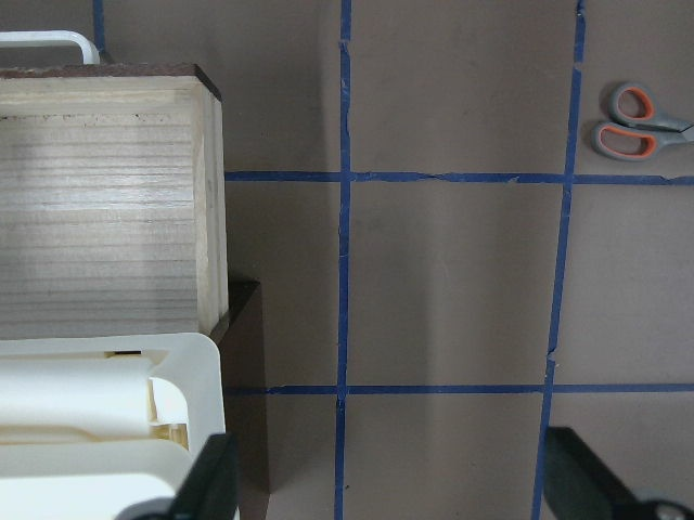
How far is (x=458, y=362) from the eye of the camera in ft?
1.871

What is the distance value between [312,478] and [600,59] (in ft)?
1.824

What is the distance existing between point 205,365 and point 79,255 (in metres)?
0.181

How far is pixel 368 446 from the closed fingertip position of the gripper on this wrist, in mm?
455

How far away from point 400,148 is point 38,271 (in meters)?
0.352

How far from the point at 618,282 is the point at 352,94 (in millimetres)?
356

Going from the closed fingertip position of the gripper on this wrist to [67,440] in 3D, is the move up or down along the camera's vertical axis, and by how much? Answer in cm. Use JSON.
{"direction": "down", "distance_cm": 4.1}

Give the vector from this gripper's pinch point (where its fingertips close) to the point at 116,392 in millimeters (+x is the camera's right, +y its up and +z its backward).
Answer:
(-137, -14, -112)

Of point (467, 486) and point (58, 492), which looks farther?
point (467, 486)

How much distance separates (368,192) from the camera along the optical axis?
532mm

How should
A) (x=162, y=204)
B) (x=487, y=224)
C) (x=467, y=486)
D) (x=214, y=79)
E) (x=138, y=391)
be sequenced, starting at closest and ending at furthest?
(x=138, y=391), (x=162, y=204), (x=214, y=79), (x=487, y=224), (x=467, y=486)

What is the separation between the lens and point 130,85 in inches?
13.84

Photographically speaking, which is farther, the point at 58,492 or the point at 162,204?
the point at 162,204

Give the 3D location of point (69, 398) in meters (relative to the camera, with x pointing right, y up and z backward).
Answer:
(-0.152, -0.075, -0.273)

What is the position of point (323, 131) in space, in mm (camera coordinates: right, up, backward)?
(-26, 132, -519)

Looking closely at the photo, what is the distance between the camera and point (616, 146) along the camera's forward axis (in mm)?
532

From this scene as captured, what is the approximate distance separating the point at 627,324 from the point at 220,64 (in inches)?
20.54

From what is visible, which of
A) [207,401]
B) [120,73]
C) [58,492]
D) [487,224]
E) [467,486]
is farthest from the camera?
[467,486]

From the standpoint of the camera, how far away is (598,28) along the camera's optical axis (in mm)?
510

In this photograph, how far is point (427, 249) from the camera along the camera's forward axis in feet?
1.790

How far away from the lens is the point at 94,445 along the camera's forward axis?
261 mm

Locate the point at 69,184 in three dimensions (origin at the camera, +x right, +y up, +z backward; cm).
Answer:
(-22.7, 6.1, -41.0)

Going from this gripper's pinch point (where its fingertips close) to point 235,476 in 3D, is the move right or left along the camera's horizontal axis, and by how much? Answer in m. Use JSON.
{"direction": "left", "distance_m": 0.044}

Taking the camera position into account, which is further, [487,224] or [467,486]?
[467,486]

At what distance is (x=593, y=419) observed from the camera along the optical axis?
1.933ft

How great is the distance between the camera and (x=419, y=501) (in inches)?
23.64

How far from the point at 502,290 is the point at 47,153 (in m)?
0.457
